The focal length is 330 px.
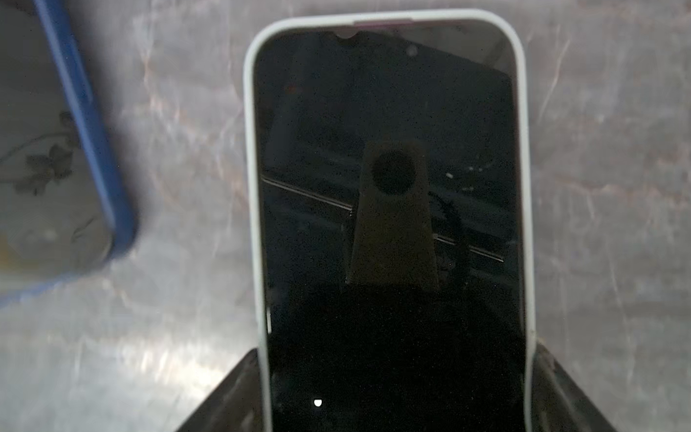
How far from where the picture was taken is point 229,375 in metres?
0.09

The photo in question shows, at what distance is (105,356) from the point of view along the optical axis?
11.3 cm

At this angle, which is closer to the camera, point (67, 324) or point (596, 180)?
point (596, 180)

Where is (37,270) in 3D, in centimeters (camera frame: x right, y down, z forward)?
(-8.2, 1.3, 10.6)

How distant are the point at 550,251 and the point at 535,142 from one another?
0.03 metres

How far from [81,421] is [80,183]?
66 millimetres

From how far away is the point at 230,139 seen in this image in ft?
0.34

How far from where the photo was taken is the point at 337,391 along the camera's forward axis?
0.10 meters

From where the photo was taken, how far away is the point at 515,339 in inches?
3.49

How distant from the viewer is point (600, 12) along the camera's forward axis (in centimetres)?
8.5

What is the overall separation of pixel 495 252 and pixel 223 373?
0.09 metres

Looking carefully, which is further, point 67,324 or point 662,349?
point 67,324

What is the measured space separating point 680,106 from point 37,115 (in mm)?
186

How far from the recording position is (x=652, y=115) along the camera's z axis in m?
0.09

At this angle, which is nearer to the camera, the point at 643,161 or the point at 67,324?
the point at 643,161

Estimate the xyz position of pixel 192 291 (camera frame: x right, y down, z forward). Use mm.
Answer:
(-44, 20, 108)

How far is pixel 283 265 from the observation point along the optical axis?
96 mm
